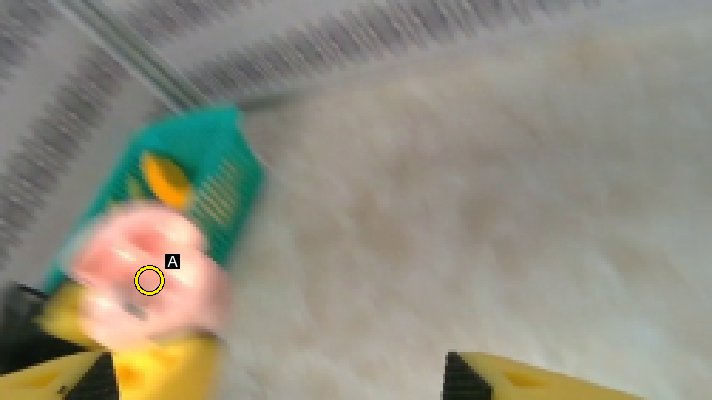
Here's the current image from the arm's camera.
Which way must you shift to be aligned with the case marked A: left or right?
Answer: left
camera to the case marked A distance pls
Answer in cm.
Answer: about 17.7 cm
